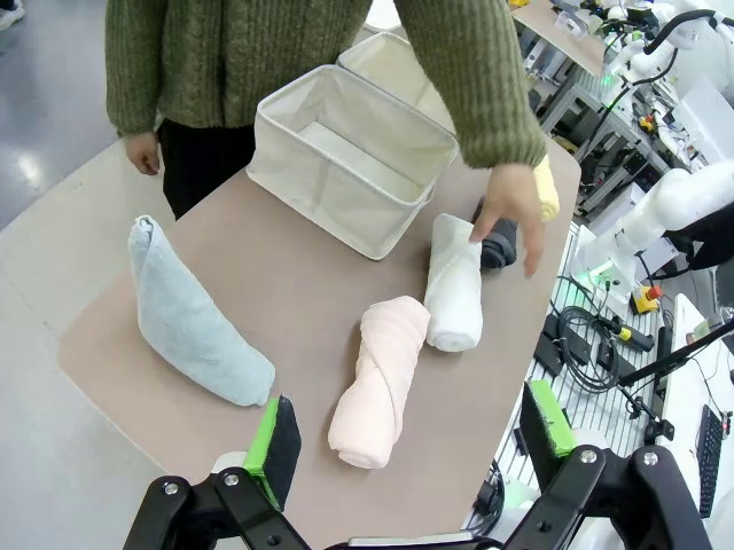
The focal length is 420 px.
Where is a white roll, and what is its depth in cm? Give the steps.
Position in the image: (452, 300)
Edge pixels: (427, 282), (479, 281)
Size in the image = √((479 - 427)² + (282 - 281)²) = 52 px
Real size ≈ 8.0 cm
Depth = focal length · real size / size in the image = 420 · 8.0 / 52 = 64.6 cm
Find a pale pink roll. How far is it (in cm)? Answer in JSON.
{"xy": [365, 429], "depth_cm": 45.7}
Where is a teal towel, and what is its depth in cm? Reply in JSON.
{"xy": [181, 323], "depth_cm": 40.2}
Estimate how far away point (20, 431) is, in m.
0.987
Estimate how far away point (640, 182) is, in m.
2.239
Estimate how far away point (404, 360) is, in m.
0.518
